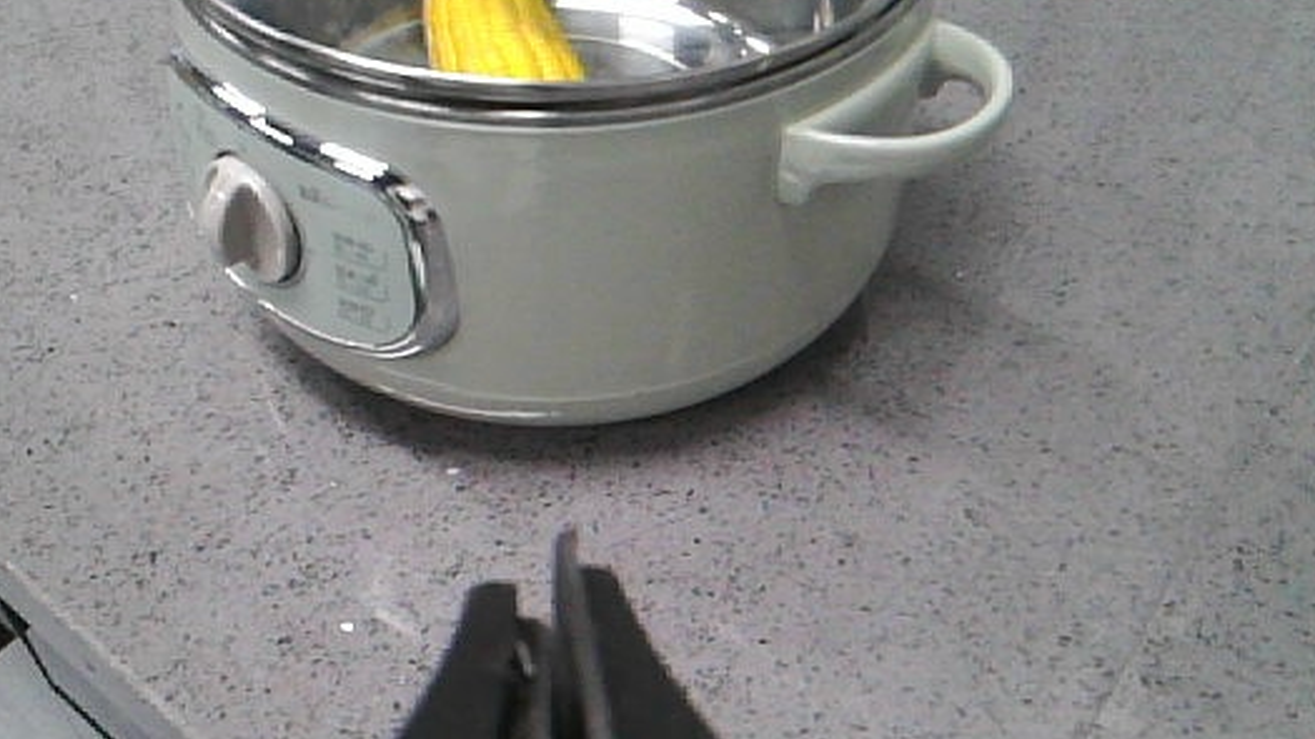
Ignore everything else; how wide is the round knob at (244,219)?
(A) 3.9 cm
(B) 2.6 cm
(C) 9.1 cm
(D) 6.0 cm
A

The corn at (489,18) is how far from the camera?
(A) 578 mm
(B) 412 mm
B

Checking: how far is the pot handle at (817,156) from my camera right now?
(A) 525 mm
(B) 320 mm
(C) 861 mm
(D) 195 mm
B

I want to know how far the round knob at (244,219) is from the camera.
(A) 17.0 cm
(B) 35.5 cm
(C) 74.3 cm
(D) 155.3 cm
B

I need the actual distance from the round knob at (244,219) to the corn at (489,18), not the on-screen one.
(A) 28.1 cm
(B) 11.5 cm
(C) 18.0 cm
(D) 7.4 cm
B

